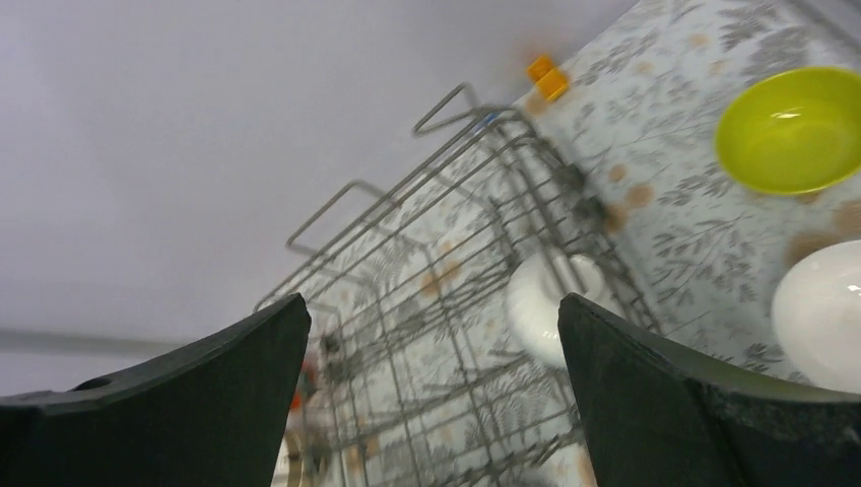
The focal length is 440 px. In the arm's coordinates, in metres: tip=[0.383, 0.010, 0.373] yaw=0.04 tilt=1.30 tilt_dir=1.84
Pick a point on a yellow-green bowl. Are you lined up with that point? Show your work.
Yellow-green bowl: pixel (787, 137)
Spot straight below the gripper: (681, 367)
Error right in the picture ≈ 0.125 m
Error up in the picture ≈ 0.198 m
Picture right, in the arm's axes = (cos(yaw), sin(yaw)) = (cos(0.04), sin(0.04)) = (0.999, 0.040)
Picture up, in the arm's axes = (-sin(yaw), cos(yaw)) = (-0.040, 0.999)
Move = error right · picture right + error up · picture up = 0.125 · (0.999, 0.040) + 0.198 · (-0.040, 0.999) = (0.117, 0.203) m
Target = tip + move = (0.383, 0.010) + (0.117, 0.203) = (0.500, 0.213) m
Length of the move = √(0.117² + 0.203²) = 0.234 m
Lined up (within 0.02 m)? 0.234 ≥ 0.02, so no
